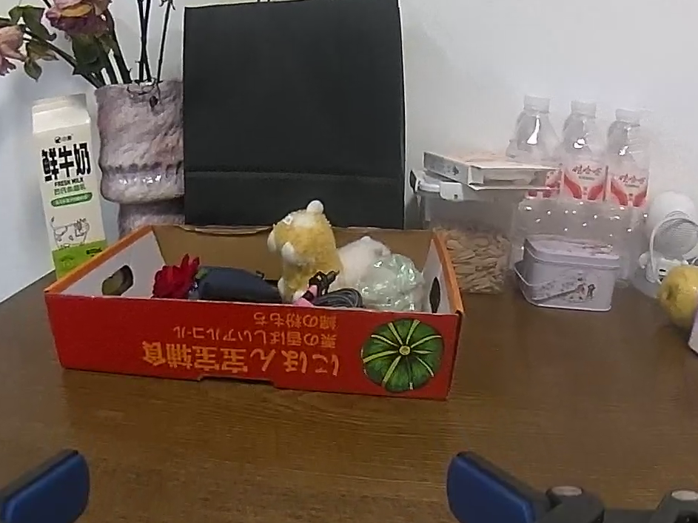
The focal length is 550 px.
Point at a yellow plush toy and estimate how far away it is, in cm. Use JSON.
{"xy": [305, 244], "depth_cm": 48.9}
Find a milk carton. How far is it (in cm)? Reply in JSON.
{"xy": [68, 196], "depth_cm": 61.9}
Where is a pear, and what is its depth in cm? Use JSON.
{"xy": [685, 292], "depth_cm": 45.6}
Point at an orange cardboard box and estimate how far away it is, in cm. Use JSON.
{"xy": [252, 354], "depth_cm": 40.7}
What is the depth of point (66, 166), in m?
0.60
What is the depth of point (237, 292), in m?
0.48
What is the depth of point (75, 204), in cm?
62.6
